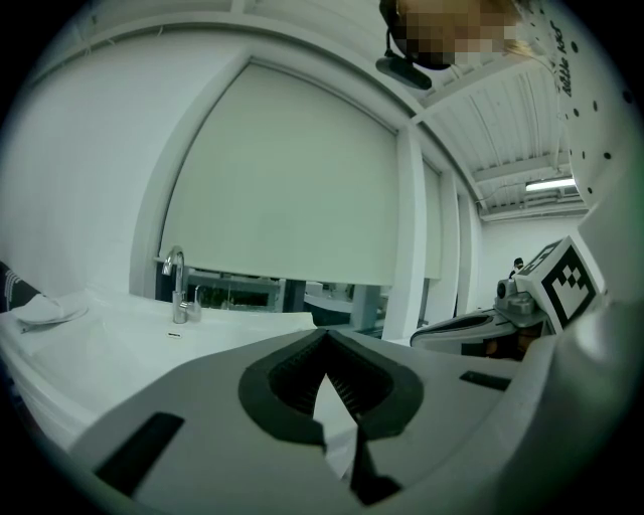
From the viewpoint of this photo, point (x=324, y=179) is 89.5 cm away.
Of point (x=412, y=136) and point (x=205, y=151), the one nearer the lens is point (x=205, y=151).
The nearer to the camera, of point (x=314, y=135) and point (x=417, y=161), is point (x=314, y=135).
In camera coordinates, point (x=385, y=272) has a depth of 114.1 cm.
